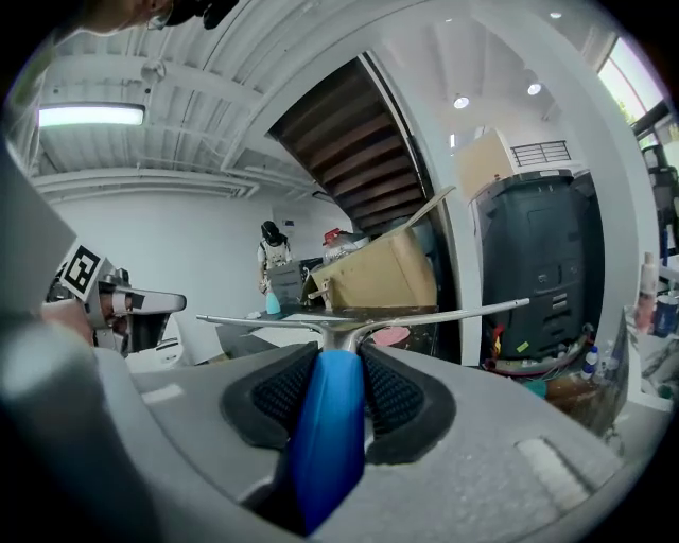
depth to the spot at column 348, row 120:
1.29 m
the spot at column 313, row 198 depth estimate:
3.63 m
camera-to-spot at column 263, row 179 distance:
2.21 m
nearer item, the spot at column 342, row 192 vs the spot at column 394, row 282:
The spot at column 394, row 282
